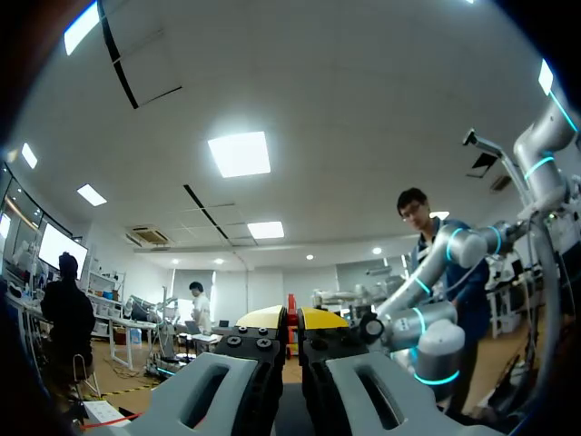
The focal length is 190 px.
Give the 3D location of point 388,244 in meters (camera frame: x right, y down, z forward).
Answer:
(2.312, 0.494, 4.318)

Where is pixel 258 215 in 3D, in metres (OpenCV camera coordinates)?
(-0.582, -0.142, 3.021)

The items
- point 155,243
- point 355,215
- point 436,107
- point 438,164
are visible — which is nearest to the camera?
point 436,107

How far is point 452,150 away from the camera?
5.651 feet

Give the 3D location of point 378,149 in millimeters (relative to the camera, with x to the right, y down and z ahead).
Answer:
(922, -835, 1876)

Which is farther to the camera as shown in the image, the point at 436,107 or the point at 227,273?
the point at 227,273

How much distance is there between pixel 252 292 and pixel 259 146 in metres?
4.236

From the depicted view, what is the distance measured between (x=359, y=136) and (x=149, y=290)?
6113 mm

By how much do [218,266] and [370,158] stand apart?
4777mm

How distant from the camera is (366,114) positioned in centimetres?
148.4

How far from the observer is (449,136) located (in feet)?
5.048

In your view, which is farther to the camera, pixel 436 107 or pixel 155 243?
pixel 155 243

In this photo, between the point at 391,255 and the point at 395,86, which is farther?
the point at 391,255

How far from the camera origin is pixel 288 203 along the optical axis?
2786 millimetres

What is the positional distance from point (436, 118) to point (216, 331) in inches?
232.89

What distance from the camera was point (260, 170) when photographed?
209.1cm

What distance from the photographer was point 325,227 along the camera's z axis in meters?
3.543

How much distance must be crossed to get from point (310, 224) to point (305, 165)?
1476 millimetres

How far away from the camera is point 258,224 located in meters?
3.271

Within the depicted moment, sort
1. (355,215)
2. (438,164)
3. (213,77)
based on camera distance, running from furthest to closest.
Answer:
(355,215), (438,164), (213,77)

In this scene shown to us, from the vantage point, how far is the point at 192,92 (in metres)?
1.147

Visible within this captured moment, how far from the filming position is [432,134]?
5.188 ft

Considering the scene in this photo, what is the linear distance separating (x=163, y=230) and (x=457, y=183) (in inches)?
217.60
